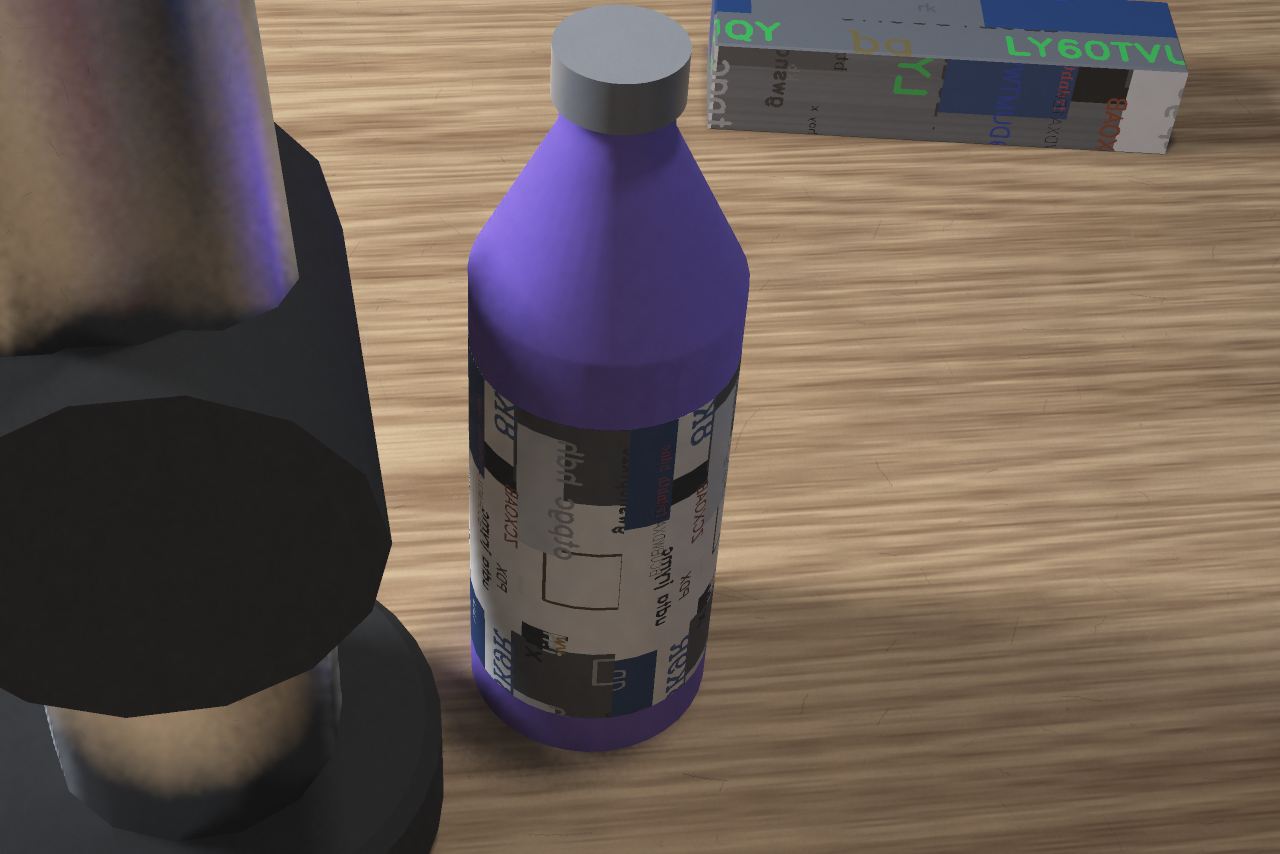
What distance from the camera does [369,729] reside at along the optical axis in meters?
0.51

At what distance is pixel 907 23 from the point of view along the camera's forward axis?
2.448 ft

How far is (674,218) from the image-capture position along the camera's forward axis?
44.3 cm

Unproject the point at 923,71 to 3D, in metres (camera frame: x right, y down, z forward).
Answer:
(0.104, -0.130, 0.736)

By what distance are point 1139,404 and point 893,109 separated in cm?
15.8

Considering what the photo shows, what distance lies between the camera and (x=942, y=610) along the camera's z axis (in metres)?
0.59

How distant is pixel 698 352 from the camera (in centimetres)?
45.5

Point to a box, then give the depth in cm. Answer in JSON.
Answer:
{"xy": [949, 71], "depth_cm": 73.6}

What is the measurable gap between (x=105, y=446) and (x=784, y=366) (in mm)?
332

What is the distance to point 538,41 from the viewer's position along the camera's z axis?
79.3 cm

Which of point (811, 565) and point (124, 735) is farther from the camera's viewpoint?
point (811, 565)

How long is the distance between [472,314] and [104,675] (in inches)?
4.70

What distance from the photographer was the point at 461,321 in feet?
2.21

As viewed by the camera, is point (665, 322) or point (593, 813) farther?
point (593, 813)

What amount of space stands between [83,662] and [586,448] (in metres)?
0.12

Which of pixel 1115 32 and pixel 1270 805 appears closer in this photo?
pixel 1270 805

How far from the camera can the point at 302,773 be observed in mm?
487

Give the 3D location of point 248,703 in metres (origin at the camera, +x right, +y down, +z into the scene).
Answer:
(-0.089, 0.063, 0.455)
